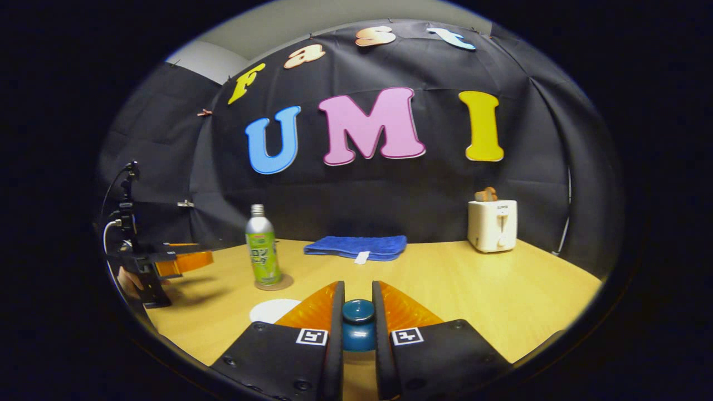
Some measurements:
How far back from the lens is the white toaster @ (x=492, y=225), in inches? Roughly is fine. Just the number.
16
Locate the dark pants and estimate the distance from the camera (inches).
Not in frame.
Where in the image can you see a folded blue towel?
(x=356, y=247)
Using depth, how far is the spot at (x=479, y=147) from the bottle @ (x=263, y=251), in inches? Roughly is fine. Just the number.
30
